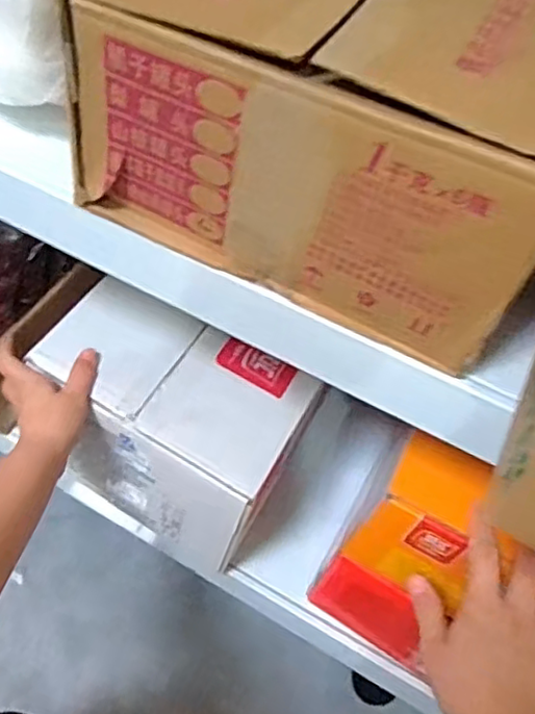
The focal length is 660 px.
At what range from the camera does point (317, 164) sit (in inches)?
12.76

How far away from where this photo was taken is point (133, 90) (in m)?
0.338

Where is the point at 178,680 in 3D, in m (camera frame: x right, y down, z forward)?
(-0.123, 0.427, 0.889)

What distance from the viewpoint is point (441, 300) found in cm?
36.5

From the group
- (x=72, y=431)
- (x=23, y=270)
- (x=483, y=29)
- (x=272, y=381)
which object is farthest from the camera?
(x=23, y=270)

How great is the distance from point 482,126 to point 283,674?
81.1cm

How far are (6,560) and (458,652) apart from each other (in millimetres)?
314

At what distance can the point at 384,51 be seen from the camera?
1.038ft

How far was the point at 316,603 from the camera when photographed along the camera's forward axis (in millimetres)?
736

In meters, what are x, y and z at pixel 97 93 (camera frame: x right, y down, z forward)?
(-0.095, -0.147, 0.350)

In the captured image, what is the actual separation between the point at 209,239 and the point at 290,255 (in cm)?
5.4

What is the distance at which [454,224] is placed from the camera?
32.3 cm

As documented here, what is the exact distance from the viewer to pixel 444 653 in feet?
1.586

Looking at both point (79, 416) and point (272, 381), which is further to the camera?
point (272, 381)

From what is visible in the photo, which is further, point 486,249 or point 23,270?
point 23,270

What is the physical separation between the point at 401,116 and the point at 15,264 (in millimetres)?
639

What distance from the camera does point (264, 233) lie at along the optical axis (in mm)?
383

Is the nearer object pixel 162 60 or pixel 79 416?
pixel 162 60

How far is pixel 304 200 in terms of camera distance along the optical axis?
34.8cm

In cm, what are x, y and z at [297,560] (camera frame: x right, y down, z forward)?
(2.8, 22.6, 76.7)

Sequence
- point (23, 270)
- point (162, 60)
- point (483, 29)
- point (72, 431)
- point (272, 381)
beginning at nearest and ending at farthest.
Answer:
point (162, 60) < point (483, 29) < point (72, 431) < point (272, 381) < point (23, 270)

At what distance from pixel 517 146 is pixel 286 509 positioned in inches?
22.87

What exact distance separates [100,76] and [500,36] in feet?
0.675
